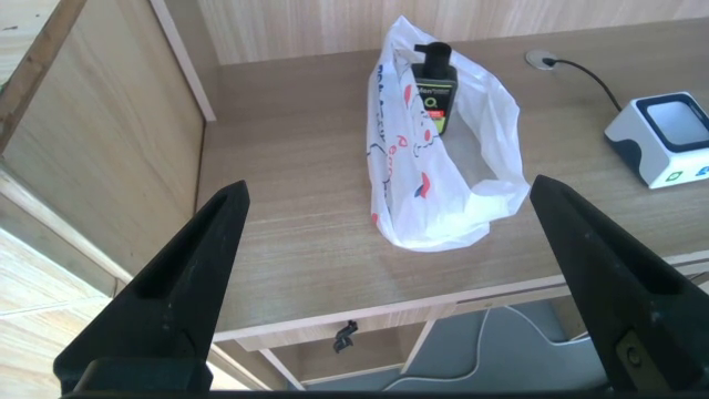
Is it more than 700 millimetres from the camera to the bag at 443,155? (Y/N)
N
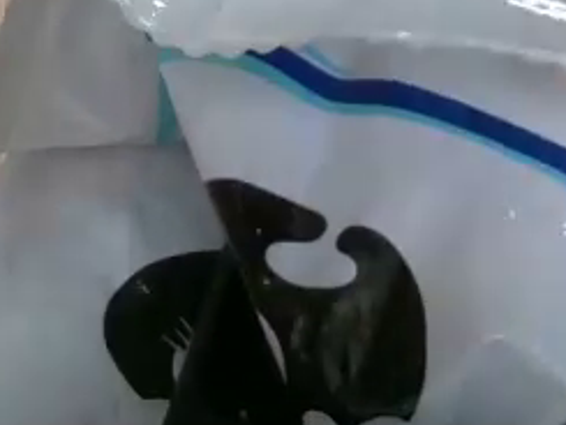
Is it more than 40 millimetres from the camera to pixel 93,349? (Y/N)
Y
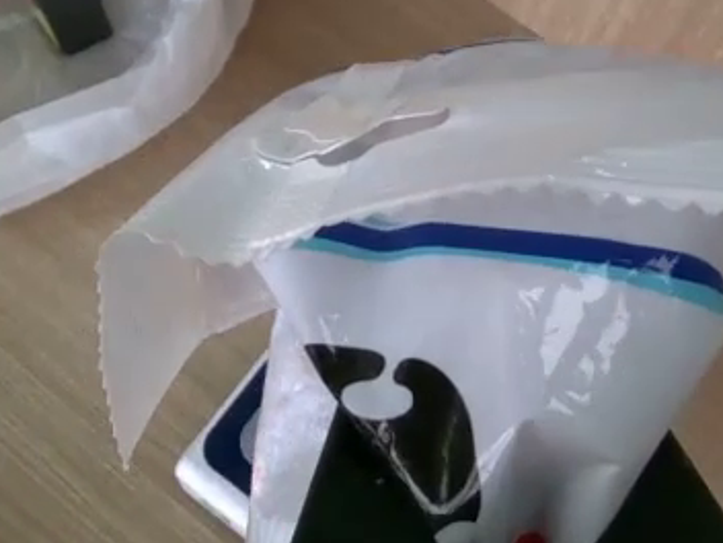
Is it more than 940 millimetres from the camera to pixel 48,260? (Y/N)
N
